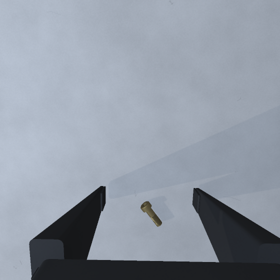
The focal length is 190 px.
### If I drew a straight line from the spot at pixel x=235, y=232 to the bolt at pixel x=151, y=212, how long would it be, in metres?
Best guess: 0.080 m.

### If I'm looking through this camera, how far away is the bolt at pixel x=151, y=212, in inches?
Estimated at 6.4 in.

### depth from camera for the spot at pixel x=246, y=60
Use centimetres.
I'd estimate 14.8 cm.

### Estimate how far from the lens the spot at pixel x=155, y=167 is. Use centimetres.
Depth: 16.4 cm.

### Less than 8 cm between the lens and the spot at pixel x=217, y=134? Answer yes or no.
no

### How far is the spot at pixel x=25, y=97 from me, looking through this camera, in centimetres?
The depth is 15.4 cm.

